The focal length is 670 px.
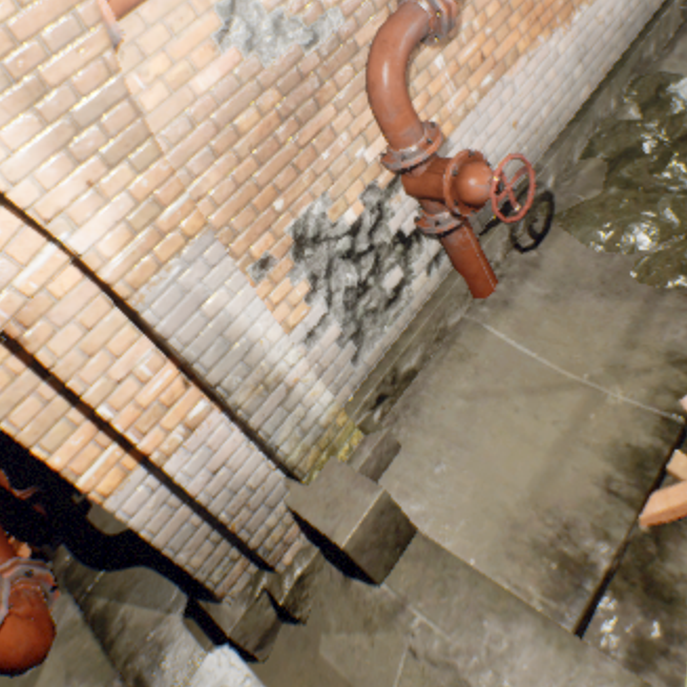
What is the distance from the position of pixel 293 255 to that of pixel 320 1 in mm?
1310

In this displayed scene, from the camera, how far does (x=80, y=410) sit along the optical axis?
10.1 ft

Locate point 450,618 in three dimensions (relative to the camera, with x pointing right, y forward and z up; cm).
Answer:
(51, 349, -127)

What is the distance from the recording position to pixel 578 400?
13.1 feet

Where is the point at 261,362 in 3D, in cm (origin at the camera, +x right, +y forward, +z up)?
(-40, 335, -6)

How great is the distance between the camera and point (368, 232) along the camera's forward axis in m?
3.82

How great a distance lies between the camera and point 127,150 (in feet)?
8.32

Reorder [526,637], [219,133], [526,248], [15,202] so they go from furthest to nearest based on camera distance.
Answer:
[526,248] → [526,637] → [219,133] → [15,202]

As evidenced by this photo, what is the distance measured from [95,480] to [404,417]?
5.76ft

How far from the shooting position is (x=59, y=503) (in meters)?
5.68

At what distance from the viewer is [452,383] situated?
13.8 feet

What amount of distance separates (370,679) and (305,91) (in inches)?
117

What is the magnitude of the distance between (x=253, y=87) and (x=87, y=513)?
405 cm

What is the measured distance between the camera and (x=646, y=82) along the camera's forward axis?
4.97 metres

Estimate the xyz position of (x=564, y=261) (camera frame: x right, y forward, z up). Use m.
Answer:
(1.48, 4.47, 0.58)

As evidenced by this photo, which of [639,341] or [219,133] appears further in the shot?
[639,341]

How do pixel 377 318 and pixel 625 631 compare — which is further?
pixel 377 318

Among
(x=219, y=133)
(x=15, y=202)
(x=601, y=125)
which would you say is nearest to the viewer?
(x=15, y=202)

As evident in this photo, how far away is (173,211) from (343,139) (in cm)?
116

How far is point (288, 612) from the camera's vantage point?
4.15 meters

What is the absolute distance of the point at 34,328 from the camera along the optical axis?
2682mm

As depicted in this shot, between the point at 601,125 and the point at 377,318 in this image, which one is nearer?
the point at 377,318

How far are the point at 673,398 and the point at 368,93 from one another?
7.76 ft
